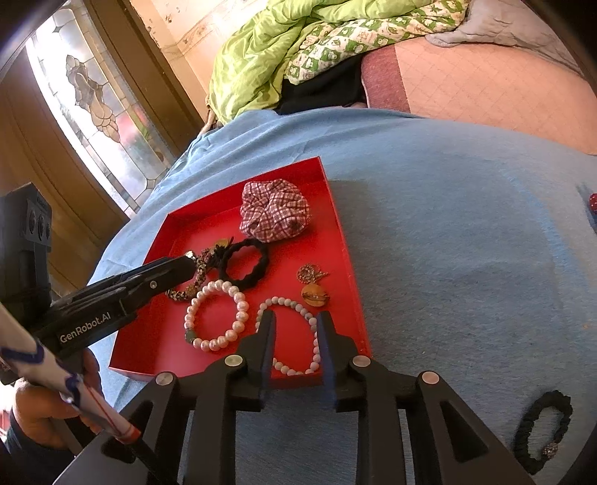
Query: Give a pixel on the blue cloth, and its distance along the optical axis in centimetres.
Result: x=466, y=243, 15.3 cm
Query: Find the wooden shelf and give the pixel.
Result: no wooden shelf in this image
